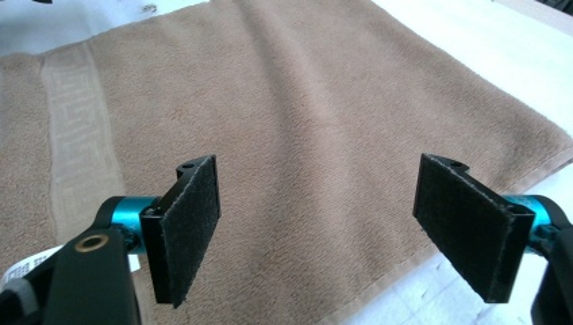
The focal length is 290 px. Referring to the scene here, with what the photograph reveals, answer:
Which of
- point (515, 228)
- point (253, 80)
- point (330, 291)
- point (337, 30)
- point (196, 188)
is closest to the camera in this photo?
point (515, 228)

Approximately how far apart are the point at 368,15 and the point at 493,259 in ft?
1.021

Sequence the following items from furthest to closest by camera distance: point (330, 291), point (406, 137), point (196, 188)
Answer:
point (406, 137)
point (330, 291)
point (196, 188)

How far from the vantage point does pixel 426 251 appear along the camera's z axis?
0.562 feet

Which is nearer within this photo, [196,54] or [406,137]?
[406,137]

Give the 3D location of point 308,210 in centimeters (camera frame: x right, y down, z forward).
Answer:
(1.5, 3.1, 18.9)

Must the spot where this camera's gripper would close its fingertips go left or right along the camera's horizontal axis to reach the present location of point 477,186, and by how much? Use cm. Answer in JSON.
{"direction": "right", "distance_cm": 4.2}

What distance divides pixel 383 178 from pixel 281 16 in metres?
0.223

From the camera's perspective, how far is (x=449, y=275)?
0.163m

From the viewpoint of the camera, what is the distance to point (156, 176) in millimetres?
208

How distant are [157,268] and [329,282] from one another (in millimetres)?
116

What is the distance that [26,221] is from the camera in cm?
19.0

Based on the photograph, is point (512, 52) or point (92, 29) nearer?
point (512, 52)

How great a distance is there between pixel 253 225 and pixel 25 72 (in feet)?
0.930

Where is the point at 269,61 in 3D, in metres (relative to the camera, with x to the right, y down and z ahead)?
(-0.016, -0.095, 0.279)

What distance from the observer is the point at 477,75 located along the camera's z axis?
255 millimetres

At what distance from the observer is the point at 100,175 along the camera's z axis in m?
0.211

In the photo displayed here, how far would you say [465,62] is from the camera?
0.267 metres

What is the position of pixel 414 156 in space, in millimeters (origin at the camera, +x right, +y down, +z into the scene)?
(92, -4, 210)

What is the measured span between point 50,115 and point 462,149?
13.12 inches

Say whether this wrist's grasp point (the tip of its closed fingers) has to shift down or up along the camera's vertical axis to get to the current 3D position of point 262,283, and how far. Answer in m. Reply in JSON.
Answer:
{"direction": "down", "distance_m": 0.061}

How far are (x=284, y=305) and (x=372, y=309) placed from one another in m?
0.047

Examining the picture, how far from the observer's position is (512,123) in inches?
8.77

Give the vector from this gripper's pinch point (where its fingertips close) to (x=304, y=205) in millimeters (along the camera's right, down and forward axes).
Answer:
(3, 21, 79)

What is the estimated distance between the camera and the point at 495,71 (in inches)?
10.23

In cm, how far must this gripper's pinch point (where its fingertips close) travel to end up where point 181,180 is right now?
4.8

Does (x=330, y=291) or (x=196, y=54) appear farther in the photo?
(x=196, y=54)
